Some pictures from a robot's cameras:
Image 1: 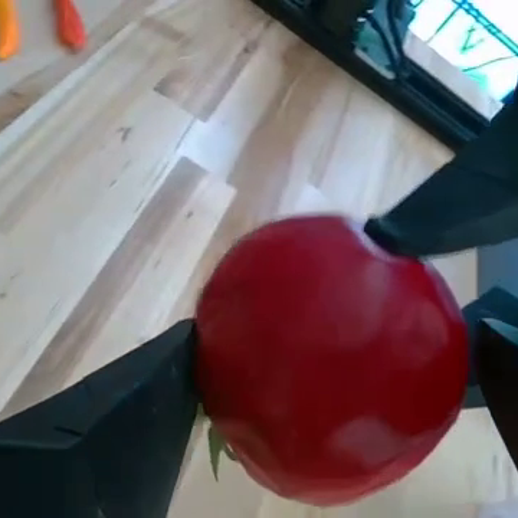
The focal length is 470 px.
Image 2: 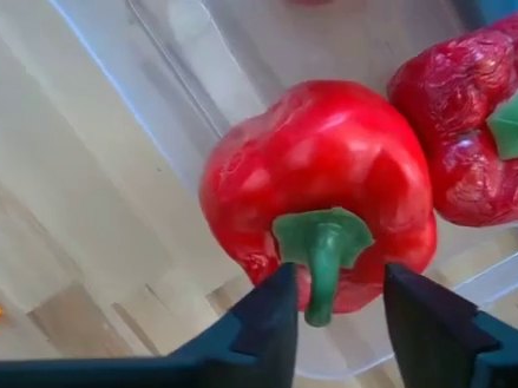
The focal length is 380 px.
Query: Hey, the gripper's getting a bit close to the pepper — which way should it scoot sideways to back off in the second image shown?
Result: Left.
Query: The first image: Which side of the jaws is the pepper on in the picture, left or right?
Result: Left.
